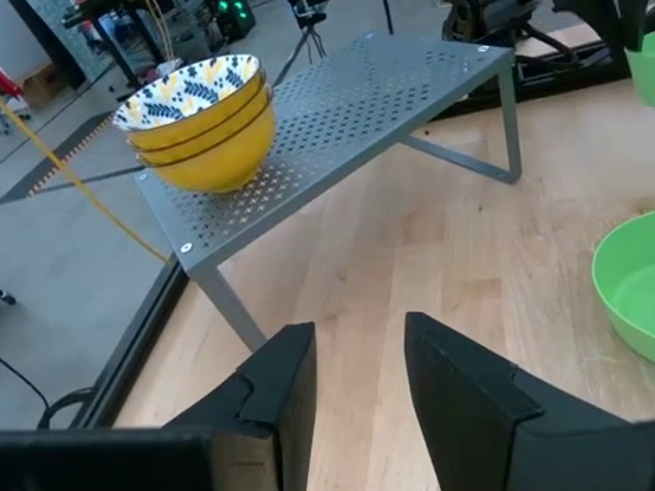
Is the point at <38, 355> more in the foreground than the point at <38, 271>? (Y/N) Answer: Y.
Is it more than 2 meters from the camera to the point at <28, 72>? (Y/N) Answer: Y.
i need the depth for the point at <145, 414> Answer: The point at <145, 414> sits about 0.41 meters away.
How far into the scene is the point at <353, 258>, counting from the camera? Answer: Its depth is about 0.46 meters.
